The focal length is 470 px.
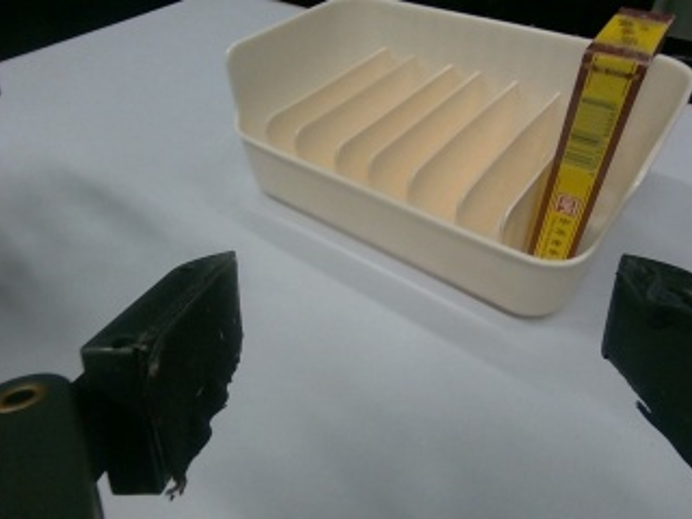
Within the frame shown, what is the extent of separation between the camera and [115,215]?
327 mm

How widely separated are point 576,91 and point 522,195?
50 millimetres

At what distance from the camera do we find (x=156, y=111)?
42.9 cm

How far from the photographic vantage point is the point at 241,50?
0.942 ft

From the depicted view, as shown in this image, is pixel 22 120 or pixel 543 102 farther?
pixel 22 120

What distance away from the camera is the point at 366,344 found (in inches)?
9.36

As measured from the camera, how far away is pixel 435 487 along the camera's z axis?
18.7 centimetres

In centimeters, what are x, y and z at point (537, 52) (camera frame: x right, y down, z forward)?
(11.6, -12.5, 27.7)

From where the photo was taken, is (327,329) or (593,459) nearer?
(593,459)

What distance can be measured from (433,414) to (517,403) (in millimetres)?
39

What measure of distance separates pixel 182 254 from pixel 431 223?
0.16 meters

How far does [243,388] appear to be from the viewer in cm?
22.7

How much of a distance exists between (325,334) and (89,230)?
183mm

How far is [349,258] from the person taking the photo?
0.925 ft

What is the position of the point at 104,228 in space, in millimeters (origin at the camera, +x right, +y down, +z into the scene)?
(-158, -21, 318)

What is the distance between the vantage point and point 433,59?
1.053 ft

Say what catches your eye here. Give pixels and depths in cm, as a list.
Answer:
- box (595, 139): 19.0 cm

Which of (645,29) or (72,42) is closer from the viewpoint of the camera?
(645,29)
